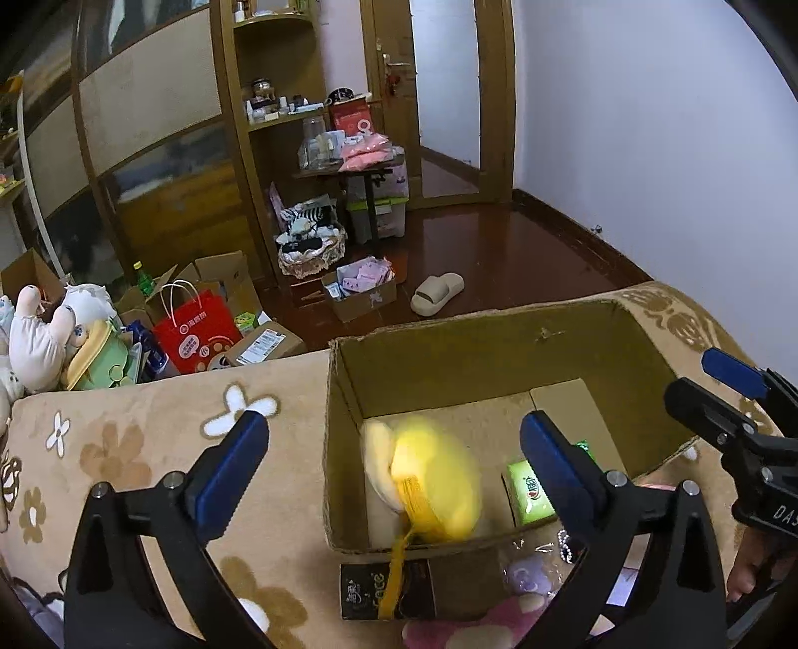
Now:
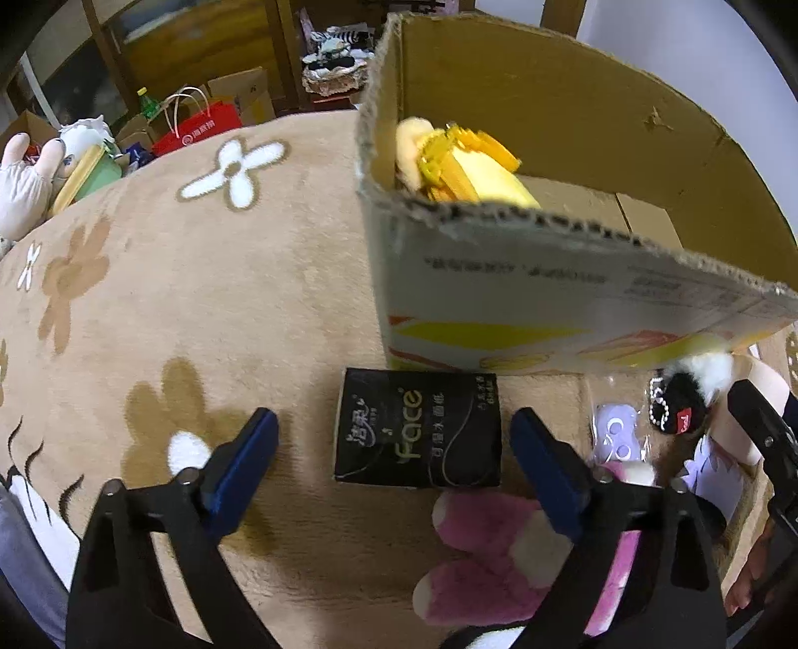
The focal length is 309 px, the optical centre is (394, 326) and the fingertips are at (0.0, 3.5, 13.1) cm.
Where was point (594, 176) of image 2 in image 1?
[507, 389]
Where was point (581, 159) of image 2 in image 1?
[491, 384]
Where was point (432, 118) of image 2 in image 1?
[382, 411]
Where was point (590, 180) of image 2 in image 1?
[504, 392]
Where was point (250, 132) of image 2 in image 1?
[246, 379]
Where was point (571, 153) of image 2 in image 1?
[482, 384]
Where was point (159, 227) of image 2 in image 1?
[191, 455]
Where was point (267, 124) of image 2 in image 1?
[258, 368]
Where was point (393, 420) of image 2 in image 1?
[370, 589]
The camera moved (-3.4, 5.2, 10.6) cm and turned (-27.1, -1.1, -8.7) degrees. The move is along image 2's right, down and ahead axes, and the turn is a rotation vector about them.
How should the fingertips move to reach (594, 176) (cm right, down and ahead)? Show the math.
In image 1: (507, 389)
Lens distortion: too large to triangulate
Depth ≈ 17.0 cm
Right of the camera ≈ 14.5 cm
Down from the camera ≈ -10.8 cm
Offset = (right, down, depth) - fingertips = (14.5, -10.8, 17.0) - (0.0, 3.5, 13.1) = (14.5, -14.3, 3.9) cm
Is that point where the fingertips would close? no
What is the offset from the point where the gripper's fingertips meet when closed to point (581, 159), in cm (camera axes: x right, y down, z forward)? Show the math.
In image 1: (491, 384)
Lens distortion: too large to triangulate
Depth ≈ 15.9 cm
Right of the camera ≈ 12.7 cm
Down from the camera ≈ -11.3 cm
Offset = (right, down, depth) - fingertips = (12.7, -11.3, 15.9) - (0.0, 3.5, 13.1) = (12.7, -14.8, 2.8) cm
Is that point where the fingertips would close? no
